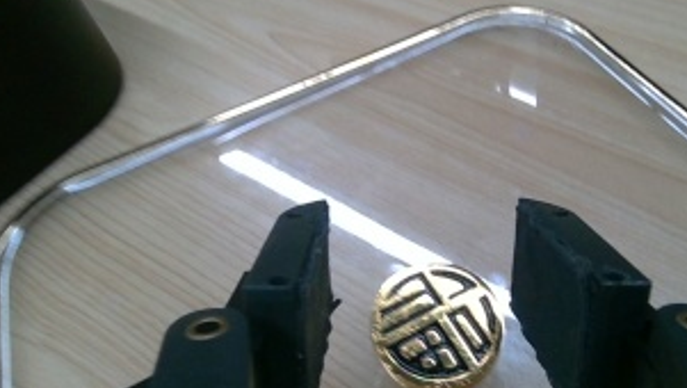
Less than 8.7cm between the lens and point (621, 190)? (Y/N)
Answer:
N
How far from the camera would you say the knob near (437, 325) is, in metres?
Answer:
0.123m
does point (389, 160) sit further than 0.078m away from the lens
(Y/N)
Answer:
Y
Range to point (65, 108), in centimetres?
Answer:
20.6cm
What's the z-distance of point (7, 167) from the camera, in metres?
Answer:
0.197m
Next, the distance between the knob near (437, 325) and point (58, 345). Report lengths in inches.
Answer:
4.8in
